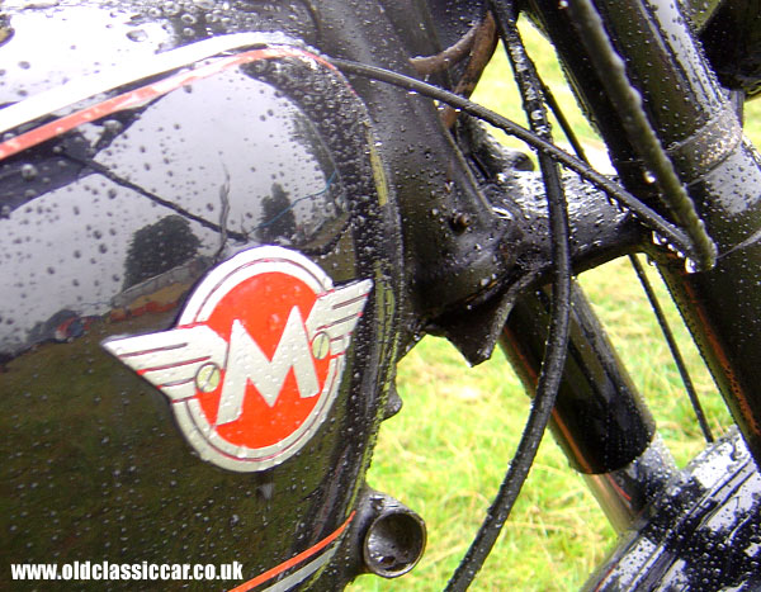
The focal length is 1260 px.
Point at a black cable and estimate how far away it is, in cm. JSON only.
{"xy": [533, 142], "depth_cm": 55.0}
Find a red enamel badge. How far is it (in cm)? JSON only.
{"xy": [253, 356], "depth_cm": 50.8}
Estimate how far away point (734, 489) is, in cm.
70.2
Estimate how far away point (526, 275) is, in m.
0.63
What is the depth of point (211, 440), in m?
0.51
